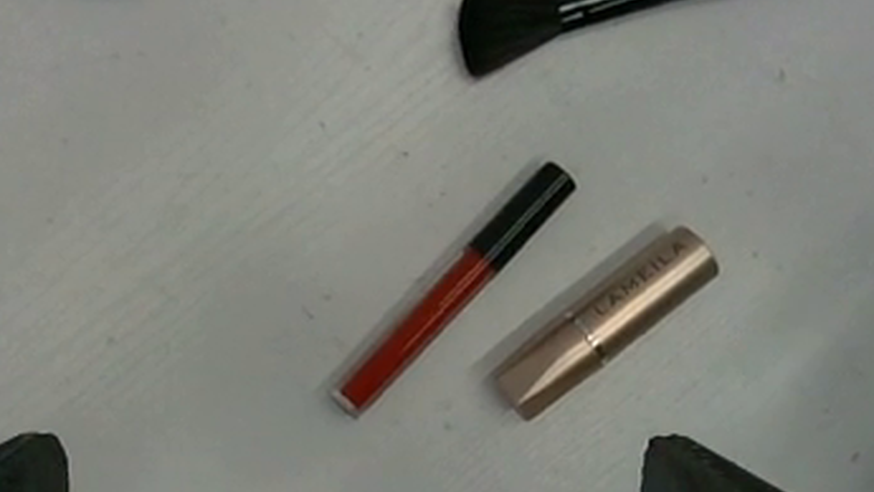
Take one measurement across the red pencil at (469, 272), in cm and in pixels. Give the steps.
Actual size ≈ 10.2 cm
Endpoints: (345, 405), (563, 172)
Apparent size = √((563 - 345)² + (405 - 172)²) = 319 px
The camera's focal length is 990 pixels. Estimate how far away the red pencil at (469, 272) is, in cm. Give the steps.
Depth = focal length · actual size / apparent size = 990 · 10.2 / 319 = 31.7 cm
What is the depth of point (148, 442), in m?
0.321
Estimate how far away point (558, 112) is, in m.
0.324
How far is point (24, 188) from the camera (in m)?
0.310
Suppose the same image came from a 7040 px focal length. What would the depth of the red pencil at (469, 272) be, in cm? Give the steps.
Depth = focal length · actual size / apparent size = 7040 · 10.2 / 319 = 225.1 cm
